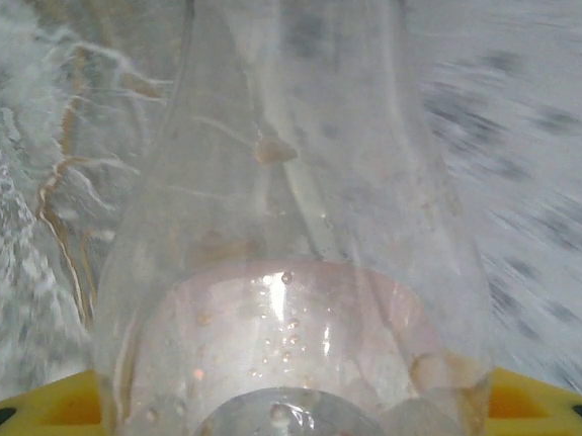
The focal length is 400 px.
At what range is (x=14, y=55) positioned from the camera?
0.159 m

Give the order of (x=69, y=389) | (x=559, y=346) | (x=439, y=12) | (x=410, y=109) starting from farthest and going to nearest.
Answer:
(x=559, y=346) → (x=410, y=109) → (x=439, y=12) → (x=69, y=389)

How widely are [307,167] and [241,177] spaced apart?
0.037 metres

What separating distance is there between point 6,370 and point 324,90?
20.9cm

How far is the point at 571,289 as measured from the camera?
20.9 cm

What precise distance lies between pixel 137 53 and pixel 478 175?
182mm

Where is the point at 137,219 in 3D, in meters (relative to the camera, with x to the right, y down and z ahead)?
(-0.080, 0.000, 0.204)

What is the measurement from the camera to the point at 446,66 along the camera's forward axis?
0.184 meters

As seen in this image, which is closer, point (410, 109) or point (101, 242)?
point (101, 242)

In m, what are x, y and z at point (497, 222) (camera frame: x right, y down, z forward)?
(0.112, 0.002, 0.216)

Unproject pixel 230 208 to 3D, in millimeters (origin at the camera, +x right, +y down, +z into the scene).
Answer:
(-33, -5, 214)

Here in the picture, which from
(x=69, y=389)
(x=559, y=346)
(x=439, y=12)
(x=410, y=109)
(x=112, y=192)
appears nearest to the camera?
(x=69, y=389)

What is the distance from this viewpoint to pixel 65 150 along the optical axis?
0.580 feet

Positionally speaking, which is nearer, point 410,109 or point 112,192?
point 112,192

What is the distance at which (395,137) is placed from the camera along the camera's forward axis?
223mm

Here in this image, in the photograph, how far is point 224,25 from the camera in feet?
0.703

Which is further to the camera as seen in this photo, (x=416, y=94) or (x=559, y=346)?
(x=559, y=346)

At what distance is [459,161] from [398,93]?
48 millimetres

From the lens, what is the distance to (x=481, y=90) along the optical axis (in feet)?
0.590

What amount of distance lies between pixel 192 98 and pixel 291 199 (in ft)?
0.250

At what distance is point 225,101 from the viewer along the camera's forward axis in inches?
8.52

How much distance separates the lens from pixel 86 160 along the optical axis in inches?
7.22

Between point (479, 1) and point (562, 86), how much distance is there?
0.155 feet
